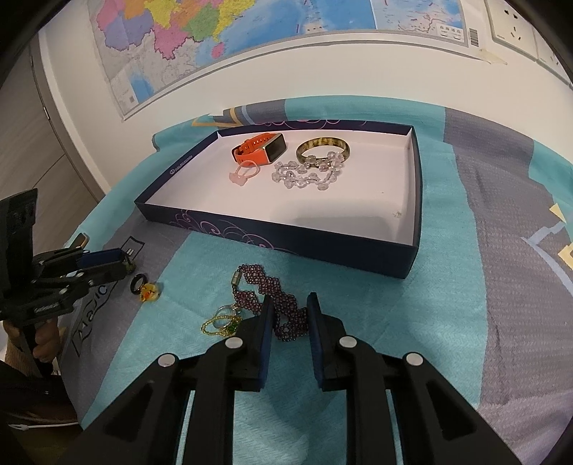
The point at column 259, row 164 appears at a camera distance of 10 inches.
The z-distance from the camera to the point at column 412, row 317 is 4 inches.
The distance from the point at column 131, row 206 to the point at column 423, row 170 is 16 inches.
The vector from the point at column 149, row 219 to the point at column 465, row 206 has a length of 14 inches.
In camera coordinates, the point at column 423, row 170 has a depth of 7 inches.
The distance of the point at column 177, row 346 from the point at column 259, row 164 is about 8 inches.
